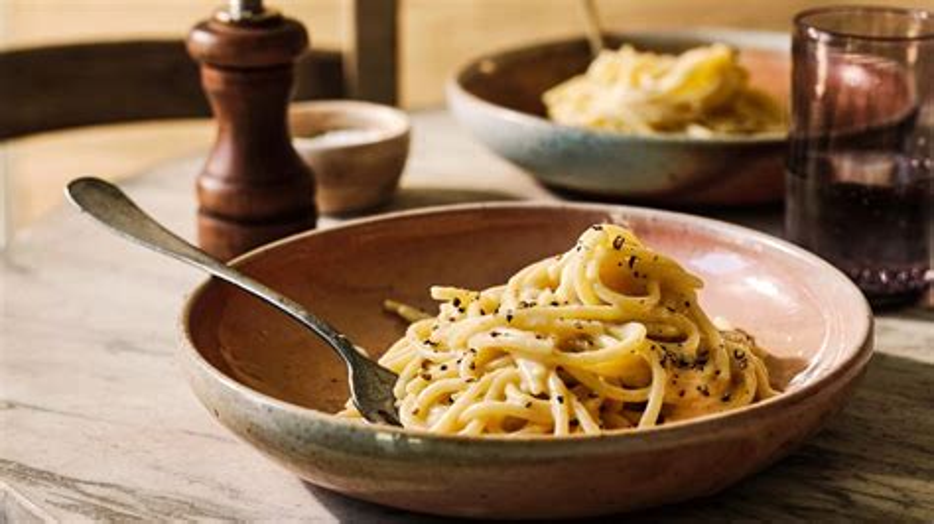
Query: Can you tell how far the silver fork at (180,249) is from the camera, in meters?
Result: 0.849
